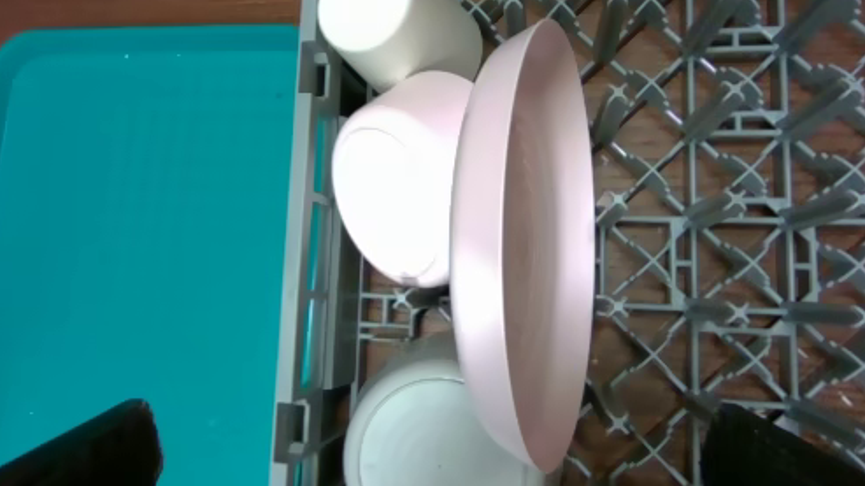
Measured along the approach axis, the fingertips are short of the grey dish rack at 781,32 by 28.3 centimetres.
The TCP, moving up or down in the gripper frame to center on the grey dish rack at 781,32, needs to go 3.6 centimetres up.
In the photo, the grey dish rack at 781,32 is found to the right of the gripper.
